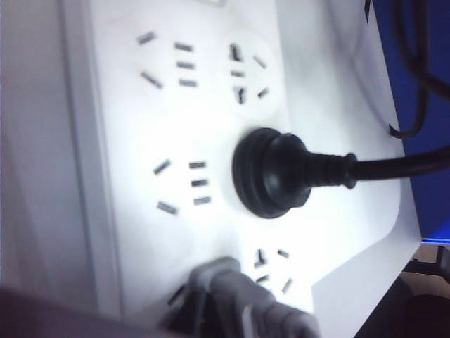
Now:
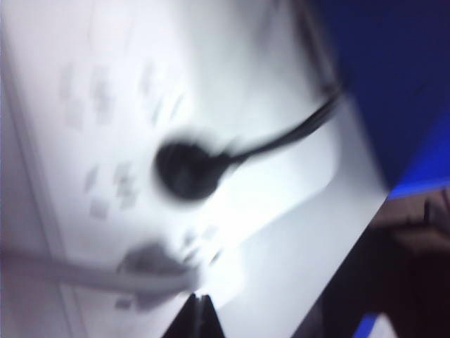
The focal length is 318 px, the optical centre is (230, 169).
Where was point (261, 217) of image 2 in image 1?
[327, 257]
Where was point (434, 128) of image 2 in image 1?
out of view
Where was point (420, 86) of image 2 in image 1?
out of view
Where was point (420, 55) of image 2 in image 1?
out of view
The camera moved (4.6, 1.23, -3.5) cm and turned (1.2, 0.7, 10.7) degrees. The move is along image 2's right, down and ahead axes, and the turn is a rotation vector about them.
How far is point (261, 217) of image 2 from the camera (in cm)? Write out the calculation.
Same point in image 1: (327, 257)
Lens distortion: small
Corrected for the turn = (327, 257) rotated by (-1.2, -0.7, -10.7) degrees = (339, 245)
Parallax in x = 339 - 261 = 78 px
Pixels from centre = 339 - 230 = 109 px
Depth = (focal length * move right - pixels from centre * move ahead) / parallax = (318 * 4.6 - 109 * (-3.5)) / 78 = (1462.8 - (-381.5)) / 78 = 1844.3 / 78 = 23.6 cm
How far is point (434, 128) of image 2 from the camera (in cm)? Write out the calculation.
Same point in image 1: out of view, so can't triangulate
Estimated depth: about 43.7 cm
